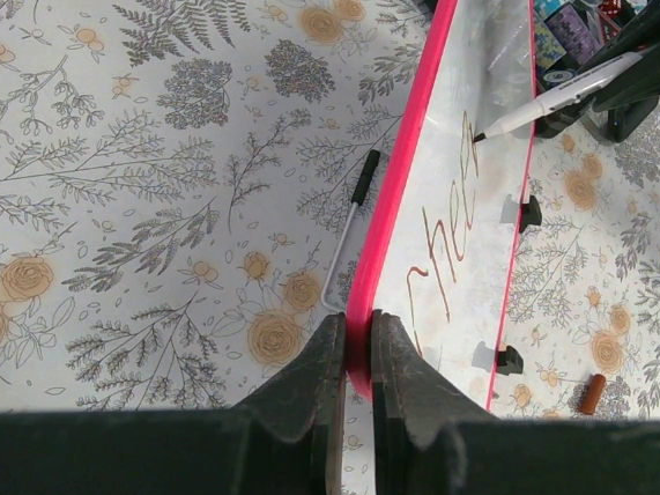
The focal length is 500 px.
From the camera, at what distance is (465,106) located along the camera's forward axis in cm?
22.8

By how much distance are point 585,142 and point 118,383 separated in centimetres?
51.6

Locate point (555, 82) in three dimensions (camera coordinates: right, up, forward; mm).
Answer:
(222, 162, 475)

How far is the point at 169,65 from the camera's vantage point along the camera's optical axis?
1.309ft

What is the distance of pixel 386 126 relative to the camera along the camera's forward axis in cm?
45.2

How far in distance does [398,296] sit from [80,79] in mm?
322

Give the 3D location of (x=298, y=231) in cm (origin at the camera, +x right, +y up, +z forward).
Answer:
(-2.3, 1.2, 39.1)

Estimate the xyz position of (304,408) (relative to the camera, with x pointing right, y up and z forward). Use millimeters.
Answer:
(-4, -25, 76)

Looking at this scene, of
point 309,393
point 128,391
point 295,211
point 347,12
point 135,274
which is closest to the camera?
point 309,393

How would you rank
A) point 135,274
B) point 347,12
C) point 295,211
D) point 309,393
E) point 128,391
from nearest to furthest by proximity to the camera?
point 309,393
point 128,391
point 135,274
point 295,211
point 347,12

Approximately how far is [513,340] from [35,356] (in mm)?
360

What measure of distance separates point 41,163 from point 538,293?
1.356 feet

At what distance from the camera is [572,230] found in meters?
0.492

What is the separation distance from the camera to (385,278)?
5.73 inches

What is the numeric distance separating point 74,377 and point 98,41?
24.4cm

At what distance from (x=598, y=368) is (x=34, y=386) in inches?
17.96

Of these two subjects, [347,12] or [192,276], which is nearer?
[192,276]

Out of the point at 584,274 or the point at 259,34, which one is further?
the point at 584,274

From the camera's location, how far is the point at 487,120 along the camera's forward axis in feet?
0.892

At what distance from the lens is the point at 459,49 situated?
0.678ft

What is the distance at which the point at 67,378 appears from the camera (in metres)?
0.312

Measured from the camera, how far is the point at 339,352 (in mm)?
108

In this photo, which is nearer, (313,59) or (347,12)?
(313,59)
